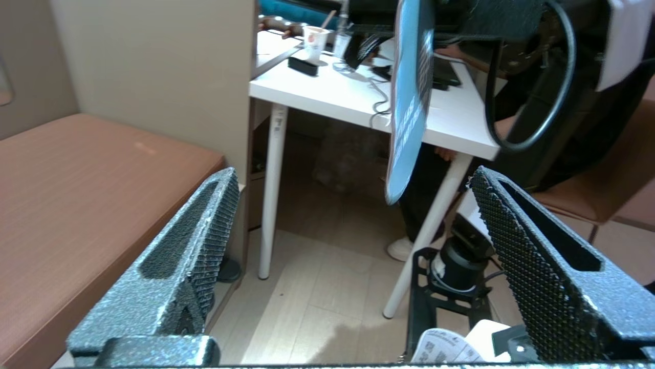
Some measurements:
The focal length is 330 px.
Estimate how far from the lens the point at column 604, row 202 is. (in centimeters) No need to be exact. That's 119cm.
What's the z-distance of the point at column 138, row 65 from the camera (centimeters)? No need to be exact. Around 80cm.
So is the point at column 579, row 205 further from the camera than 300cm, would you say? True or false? false
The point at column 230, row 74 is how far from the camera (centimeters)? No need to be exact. I'd estimate 76cm.
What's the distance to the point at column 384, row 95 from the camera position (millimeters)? Somewhere near 849mm.
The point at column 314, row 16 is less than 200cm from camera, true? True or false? true
